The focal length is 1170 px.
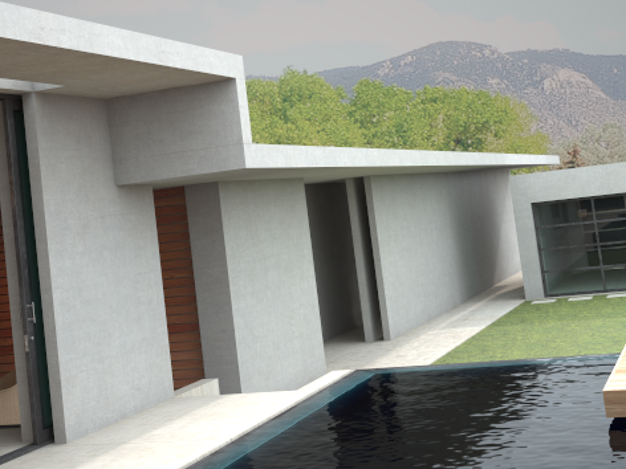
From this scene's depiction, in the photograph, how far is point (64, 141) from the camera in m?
11.4

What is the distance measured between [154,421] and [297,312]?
18.7 ft

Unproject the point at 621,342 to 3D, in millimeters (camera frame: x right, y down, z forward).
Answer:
(4586, 1575, 18080)

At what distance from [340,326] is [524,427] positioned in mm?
14181

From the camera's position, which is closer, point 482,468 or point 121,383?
point 482,468

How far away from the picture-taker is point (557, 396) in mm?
10651

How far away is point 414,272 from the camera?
935 inches

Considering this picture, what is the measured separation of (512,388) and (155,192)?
19.7 feet

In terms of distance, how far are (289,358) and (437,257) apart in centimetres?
966

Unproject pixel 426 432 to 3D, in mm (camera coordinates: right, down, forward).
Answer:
(898, 1565, 9701)

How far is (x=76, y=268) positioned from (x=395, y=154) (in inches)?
283

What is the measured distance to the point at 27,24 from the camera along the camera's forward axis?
8113 mm

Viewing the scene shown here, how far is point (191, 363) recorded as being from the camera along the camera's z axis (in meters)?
15.4

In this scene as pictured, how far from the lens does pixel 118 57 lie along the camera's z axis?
939 centimetres

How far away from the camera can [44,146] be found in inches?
433

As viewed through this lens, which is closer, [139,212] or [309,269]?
[139,212]

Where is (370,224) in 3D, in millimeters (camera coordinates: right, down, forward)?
(1044, -196, 21552)

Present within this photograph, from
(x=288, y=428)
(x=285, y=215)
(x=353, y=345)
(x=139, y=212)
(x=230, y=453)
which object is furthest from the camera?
(x=353, y=345)

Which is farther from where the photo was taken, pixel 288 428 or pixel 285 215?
pixel 285 215

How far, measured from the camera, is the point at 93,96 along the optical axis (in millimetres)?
11839

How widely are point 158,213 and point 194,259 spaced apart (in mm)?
875

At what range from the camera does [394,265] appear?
2238 centimetres

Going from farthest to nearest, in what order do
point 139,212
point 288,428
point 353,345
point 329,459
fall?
point 353,345
point 139,212
point 288,428
point 329,459
